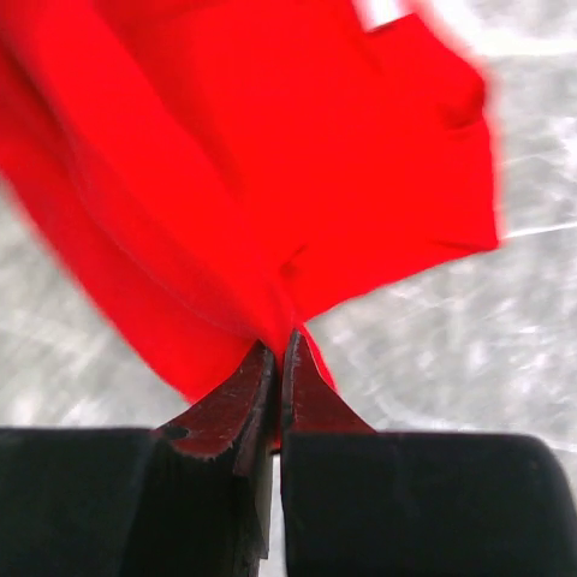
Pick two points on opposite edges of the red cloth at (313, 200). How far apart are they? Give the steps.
Physical size ≈ 26.4 cm
Endpoints: (17, 200), (492, 200)
Apparent size = 492 - 17 = 475 px
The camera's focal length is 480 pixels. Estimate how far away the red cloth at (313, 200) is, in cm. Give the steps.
Depth = focal length × physical size / apparent size = 480 × 26.4 / 475 = 26.7 cm
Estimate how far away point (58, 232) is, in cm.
24.2
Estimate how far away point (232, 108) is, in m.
0.252
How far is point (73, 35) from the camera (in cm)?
21.7
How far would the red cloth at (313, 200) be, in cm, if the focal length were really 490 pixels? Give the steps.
Depth = focal length × physical size / apparent size = 490 × 26.4 / 475 = 27.2 cm
